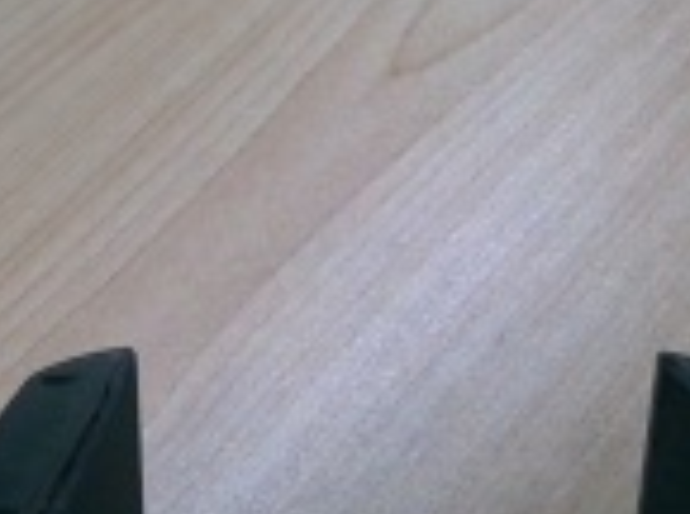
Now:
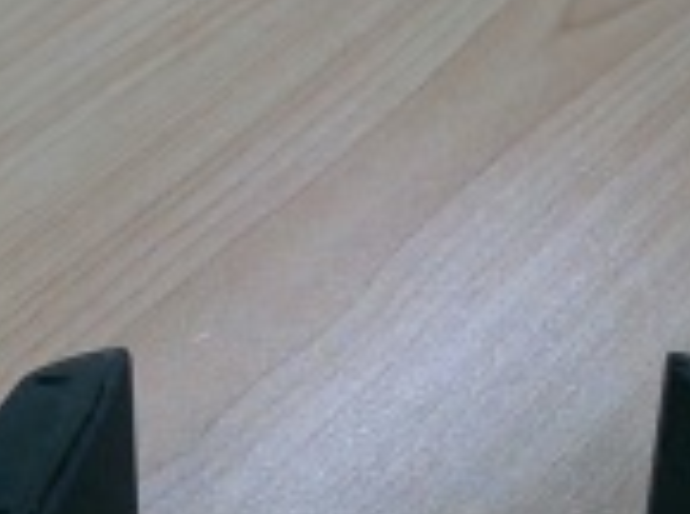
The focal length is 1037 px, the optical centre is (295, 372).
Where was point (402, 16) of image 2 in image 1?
[225, 66]
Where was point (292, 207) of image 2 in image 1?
[101, 298]
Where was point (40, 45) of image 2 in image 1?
out of view
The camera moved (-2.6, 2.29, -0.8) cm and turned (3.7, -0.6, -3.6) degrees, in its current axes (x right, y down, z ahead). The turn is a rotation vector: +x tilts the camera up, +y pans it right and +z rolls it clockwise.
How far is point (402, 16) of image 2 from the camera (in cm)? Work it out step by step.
Same point in image 1: (225, 66)
Lens distortion: small
Without the rotation = (225, 66) rotated by (-3.7, 0.6, 3.6) degrees = (254, 134)
Parallax in x = 254 - 402 = -148 px
Pixels from centre = 254 - 295 = -41 px
Depth = (focal length * move right - pixels from centre * move ahead) / parallax = (1037 * (-2.6) - (-41) * (-0.8)) / (-148) = (-2696.2 - 32.8) / (-148) = -2729 / (-148) = 18.4 cm
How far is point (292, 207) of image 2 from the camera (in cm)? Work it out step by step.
Same point in image 1: (101, 298)
Lens distortion: small
Without the rotation = (101, 298) rotated by (-3.7, 0.6, 3.6) degrees = (116, 353)
Parallax in x = 116 - 292 = -176 px
Pixels from centre = 116 - 295 = -179 px
Depth = (focal length * move right - pixels from centre * move ahead) / parallax = (1037 * (-2.6) - (-179) * (-0.8)) / (-176) = (-2696.2 - 143.2) / (-176) = -2839.4 / (-176) = 16.1 cm
